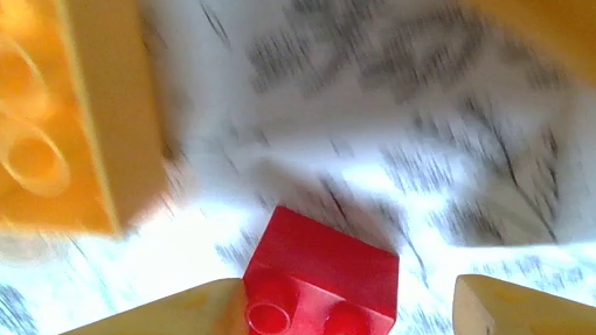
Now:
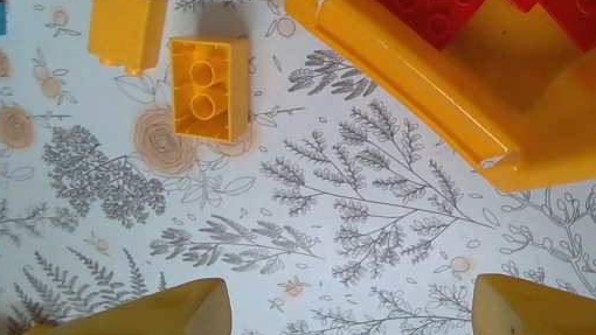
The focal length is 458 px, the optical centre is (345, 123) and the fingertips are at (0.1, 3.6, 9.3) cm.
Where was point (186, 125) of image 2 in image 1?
[2, 203]
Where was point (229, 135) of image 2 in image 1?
[111, 218]
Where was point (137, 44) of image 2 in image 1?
out of view
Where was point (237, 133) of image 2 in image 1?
[130, 211]
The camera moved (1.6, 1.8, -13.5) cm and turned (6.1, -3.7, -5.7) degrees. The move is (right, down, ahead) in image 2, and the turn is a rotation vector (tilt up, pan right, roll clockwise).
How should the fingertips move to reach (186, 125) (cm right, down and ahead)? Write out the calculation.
Match in image 1: (2, 203)
Lens distortion: small
Corrected for the turn = (2, 203) rotated by (-6.1, 3.7, 5.7) degrees = (32, 217)
Parallax in x = 32 - 186 = -154 px
Pixels from centre = 32 - 345 = -313 px
Depth = (focal length * move right - pixels from centre * move ahead) / parallax = (458 * 1.6 - (-313) * (-13.5)) / (-154) = (732.8 - 4225.5) / (-154) = -3492.7 / (-154) = 22.7 cm
Right of the camera = (x - centre x) * depth / focal length = (186 - 345) * 22.7 / 458 = -7.9 cm
Down from the camera = (y - centre y) * depth / focal length = (125 - 123) * 22.7 / 458 = 0.1 cm
From the fingertips = (right, down, depth) - fingertips = (-7.9, 0.1, 22.7) - (0.1, 3.6, 9.3) = (-8.0, -3.5, 13.4) cm
If I closed now, would that point be between the fingertips? no
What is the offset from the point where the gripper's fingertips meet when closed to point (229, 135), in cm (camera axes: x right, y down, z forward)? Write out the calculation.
Match in image 1: (111, 218)
Lens distortion: small
Corrected for the turn = (111, 218) rotated by (-6.1, 3.7, 5.7) degrees = (131, 244)
Parallax in y = 244 - 135 = 109 px
Pixels from centre = 244 - 123 = 121 px
Depth = (focal length * move down - pixels from centre * move ahead) / parallax = (458 * 1.8 - 121 * (-13.5)) / 109 = (824.4 - (-1633.5)) / 109 = 2457.9 / 109 = 22.5 cm
Right of the camera = (x - centre x) * depth / focal length = (229 - 345) * 22.5 / 458 = -5.7 cm
Down from the camera = (y - centre y) * depth / focal length = (135 - 123) * 22.5 / 458 = 0.6 cm
From the fingertips = (right, down, depth) - fingertips = (-5.7, 0.6, 22.5) - (0.1, 3.6, 9.3) = (-5.8, -3.0, 13.2) cm
If I closed now, would that point be between the fingertips? no
